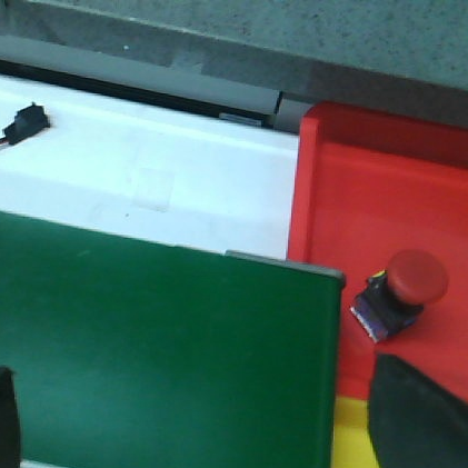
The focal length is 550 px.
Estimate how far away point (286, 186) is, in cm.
46.4
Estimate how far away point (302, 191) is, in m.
0.424
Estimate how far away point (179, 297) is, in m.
0.337
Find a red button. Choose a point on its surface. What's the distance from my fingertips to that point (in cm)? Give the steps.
Where the fingertips would meet: pixel (202, 404), depth ≈ 11.7 cm
Red button: pixel (402, 291), depth ≈ 34.2 cm
Ahead = object depth - fingertip depth = 34.2 - 11.7 = 22.5 cm
Right of the fingertips ≈ 13.0 cm
Down from the fingertips ≈ -0.8 cm
Straight-line distance = √(ahead² + right² + down²) = √(22.5² + 13.0² + (-0.8)²) = 26.0 cm
